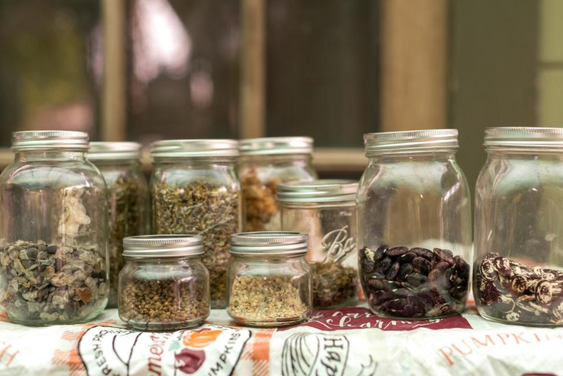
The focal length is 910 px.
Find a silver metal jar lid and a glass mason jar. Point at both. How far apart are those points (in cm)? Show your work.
Silver metal jar lid: pixel (410, 141), depth: about 84.2 cm
Glass mason jar: pixel (414, 224), depth: about 85.3 cm
Difference in the image plane: about 7.8 cm
Depth difference = 85.3 - 84.2 = 1.1 cm
Total distance = sqrt(difference in the image plane^2 + depth difference^2) = sqrt(7.8^2 + 1.1^2) = 7.9 cm
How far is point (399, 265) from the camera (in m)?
0.828
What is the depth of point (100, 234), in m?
0.867
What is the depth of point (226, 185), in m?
0.894
